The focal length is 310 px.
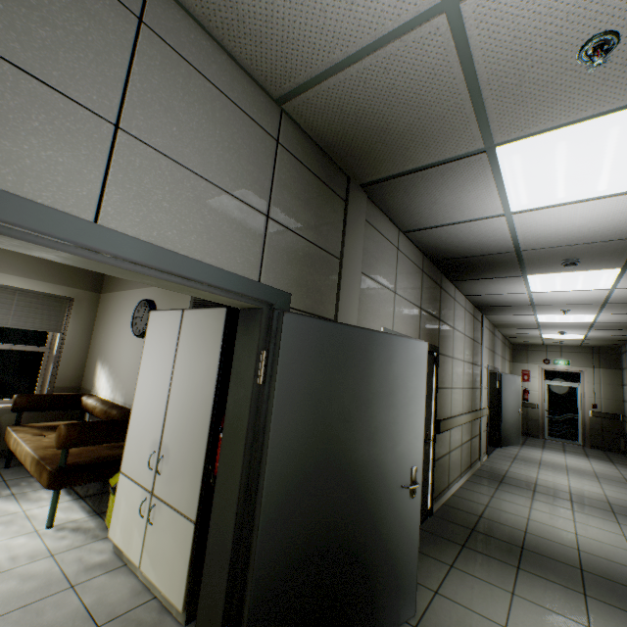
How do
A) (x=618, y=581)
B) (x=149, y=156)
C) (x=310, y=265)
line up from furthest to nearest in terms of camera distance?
(x=618, y=581) > (x=310, y=265) > (x=149, y=156)

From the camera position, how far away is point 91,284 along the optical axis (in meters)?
5.41

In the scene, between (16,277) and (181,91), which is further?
(16,277)

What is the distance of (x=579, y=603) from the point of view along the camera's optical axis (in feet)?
8.75

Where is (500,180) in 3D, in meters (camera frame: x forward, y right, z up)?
(2.41, 1.43, 1.02)

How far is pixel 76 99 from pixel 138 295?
155 inches

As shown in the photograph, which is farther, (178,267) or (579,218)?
(579,218)

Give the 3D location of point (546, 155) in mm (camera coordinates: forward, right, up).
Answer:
(2076, 1541, 1048)

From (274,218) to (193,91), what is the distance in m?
0.71

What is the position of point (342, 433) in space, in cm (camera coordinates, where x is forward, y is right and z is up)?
(199, 18, -76)

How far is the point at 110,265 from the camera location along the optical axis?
118 cm

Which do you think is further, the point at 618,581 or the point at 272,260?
the point at 618,581

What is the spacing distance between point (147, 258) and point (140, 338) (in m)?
3.55

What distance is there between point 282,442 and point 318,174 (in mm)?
1793

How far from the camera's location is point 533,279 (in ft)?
14.8

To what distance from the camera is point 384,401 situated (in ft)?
7.39

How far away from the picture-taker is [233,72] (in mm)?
1655

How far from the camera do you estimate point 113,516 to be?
9.04ft

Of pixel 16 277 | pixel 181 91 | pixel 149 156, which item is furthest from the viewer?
pixel 16 277

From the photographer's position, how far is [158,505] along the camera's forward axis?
2389mm

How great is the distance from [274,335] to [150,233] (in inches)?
32.1

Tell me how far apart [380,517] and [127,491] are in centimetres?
212

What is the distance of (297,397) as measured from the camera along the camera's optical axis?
1797mm
